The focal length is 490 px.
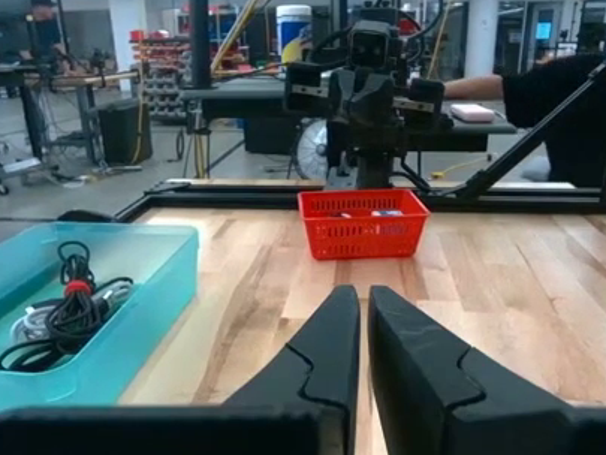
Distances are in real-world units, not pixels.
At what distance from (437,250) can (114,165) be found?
136.35 inches

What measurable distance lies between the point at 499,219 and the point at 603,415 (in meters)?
0.71

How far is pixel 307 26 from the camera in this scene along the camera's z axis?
1454 millimetres

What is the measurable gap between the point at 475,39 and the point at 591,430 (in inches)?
177.02

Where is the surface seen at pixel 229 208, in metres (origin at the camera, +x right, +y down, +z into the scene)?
(-0.116, -0.030, 0.774)

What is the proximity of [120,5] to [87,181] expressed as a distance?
1.70m

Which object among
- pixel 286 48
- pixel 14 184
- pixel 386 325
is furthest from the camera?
pixel 14 184

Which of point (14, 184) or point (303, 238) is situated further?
point (14, 184)

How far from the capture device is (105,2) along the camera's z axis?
4.14 metres

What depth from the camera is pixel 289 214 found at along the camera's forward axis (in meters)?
0.74

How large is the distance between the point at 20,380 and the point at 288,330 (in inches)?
8.63

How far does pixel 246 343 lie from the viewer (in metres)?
0.43

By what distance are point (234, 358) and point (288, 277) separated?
0.15 m

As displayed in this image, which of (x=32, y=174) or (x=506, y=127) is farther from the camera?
(x=32, y=174)

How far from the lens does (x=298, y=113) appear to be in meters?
0.60

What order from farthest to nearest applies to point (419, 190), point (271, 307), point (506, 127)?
point (506, 127) → point (419, 190) → point (271, 307)

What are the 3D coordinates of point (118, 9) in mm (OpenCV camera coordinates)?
(-1573, -1863, 4144)

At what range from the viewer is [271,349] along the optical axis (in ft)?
1.39

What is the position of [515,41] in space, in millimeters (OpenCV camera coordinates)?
(1788, -1568, 3978)

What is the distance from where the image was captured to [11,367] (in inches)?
15.14

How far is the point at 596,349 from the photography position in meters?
0.40

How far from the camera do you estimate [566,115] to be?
0.67 metres

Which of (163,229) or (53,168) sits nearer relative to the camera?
(163,229)
